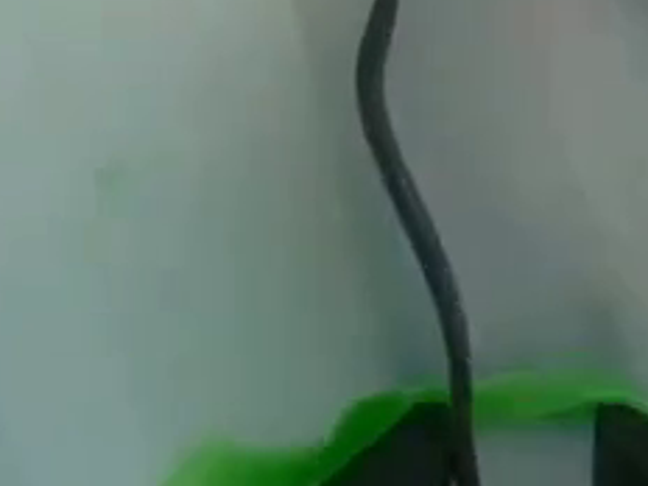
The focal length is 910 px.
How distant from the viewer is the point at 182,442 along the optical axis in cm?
11.0

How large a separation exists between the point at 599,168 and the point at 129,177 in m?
0.053

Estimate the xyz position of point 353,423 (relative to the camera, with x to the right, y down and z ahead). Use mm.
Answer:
(4, 22, 109)

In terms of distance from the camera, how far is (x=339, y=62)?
3.95 inches

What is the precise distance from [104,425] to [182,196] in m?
0.029

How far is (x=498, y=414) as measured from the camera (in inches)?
4.17

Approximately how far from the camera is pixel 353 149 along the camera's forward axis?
0.102 m

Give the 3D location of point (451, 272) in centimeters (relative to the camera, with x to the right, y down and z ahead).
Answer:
(1.5, 0.3, 10.5)

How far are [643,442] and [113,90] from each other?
6.7cm

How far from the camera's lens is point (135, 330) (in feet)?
0.352

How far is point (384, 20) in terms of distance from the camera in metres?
0.096

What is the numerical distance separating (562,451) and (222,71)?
0.199 ft

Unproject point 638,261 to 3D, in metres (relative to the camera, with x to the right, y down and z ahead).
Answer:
(0.038, 0.002, 0.105)

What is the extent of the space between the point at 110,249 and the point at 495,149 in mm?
45

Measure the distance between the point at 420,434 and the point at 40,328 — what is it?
0.046 m

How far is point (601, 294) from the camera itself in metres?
0.106

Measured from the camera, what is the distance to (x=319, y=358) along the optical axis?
10.8cm

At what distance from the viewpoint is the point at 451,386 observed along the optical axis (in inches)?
4.12
